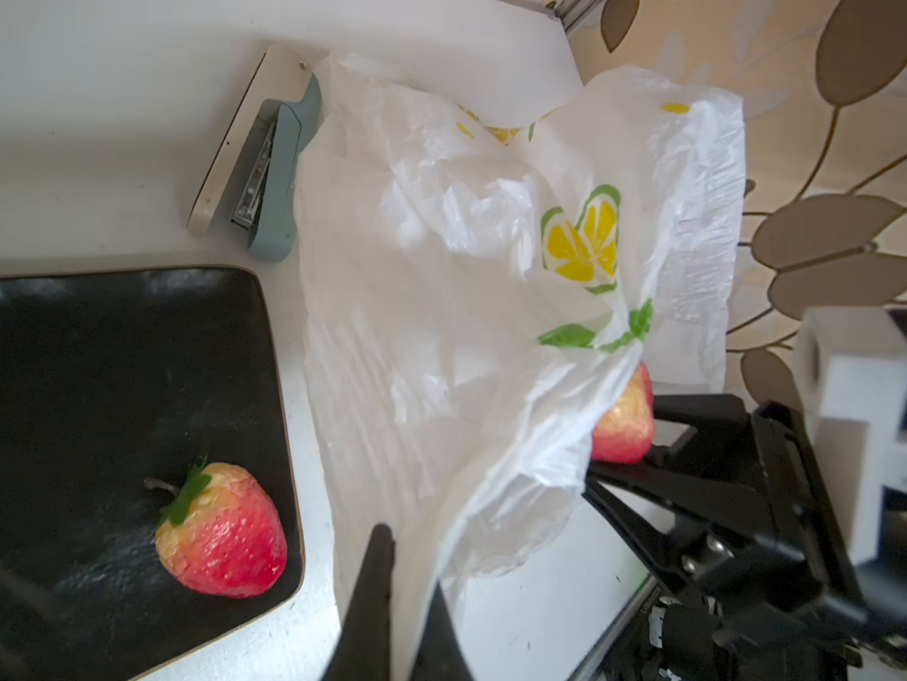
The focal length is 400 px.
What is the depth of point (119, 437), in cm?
22.3
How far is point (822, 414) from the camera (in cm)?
15.1
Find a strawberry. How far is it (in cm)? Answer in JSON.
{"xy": [220, 540], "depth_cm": 20.3}
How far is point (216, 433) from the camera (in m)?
0.25
